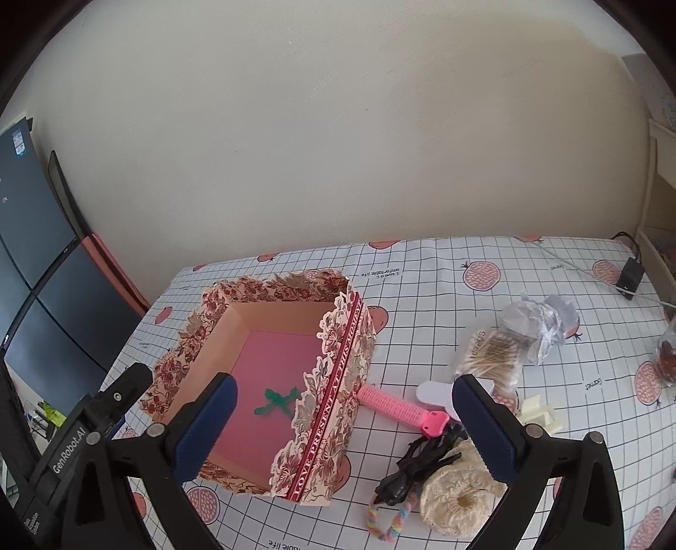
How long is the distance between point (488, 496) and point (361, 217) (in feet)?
1.77

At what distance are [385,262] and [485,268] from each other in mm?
178

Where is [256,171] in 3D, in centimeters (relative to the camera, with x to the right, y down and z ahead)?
(-20.1, -29.5, 52.9)

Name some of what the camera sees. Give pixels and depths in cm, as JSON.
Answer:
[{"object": "black clip", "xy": [415, 470], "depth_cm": 18.9}, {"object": "counter", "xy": [443, 274], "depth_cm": 39.3}, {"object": "pink hair roller", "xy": [400, 408], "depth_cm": 24.7}, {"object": "cream scrunchie", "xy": [459, 501], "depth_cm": 15.9}]

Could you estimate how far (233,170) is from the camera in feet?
1.77

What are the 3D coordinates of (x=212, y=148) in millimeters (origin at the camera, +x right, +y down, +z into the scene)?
(-318, -367, 501)

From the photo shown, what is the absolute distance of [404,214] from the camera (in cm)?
51.6

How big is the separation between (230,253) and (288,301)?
1.715ft

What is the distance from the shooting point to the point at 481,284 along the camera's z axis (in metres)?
0.36

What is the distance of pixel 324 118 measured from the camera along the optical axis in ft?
1.33

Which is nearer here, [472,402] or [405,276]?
[472,402]

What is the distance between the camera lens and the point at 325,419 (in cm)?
20.8

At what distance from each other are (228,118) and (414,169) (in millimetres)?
421

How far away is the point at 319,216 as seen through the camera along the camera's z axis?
579mm

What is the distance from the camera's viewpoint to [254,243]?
69.8 cm

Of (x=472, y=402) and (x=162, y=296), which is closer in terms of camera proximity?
(x=472, y=402)

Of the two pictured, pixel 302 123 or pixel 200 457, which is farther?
pixel 302 123

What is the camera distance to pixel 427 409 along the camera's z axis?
23.7cm
